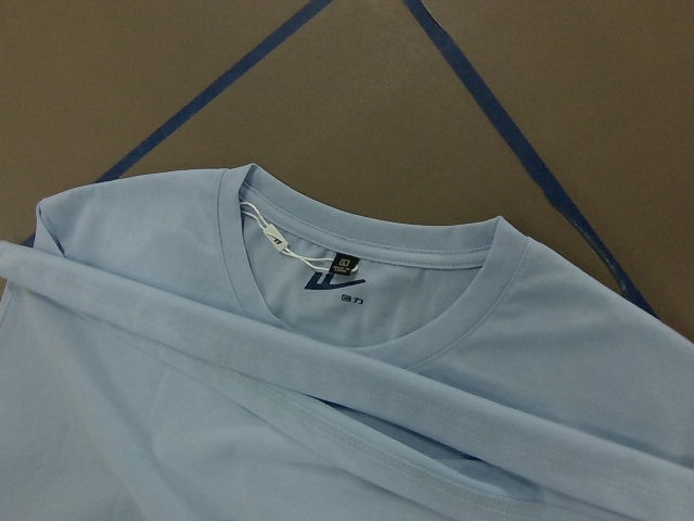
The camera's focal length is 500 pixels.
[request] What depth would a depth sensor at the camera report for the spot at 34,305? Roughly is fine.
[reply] approx. 372 mm
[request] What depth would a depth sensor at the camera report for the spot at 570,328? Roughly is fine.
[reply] approx. 265 mm
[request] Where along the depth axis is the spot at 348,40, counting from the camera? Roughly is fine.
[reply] approx. 320 mm
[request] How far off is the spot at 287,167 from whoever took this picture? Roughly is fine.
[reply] approx. 325 mm
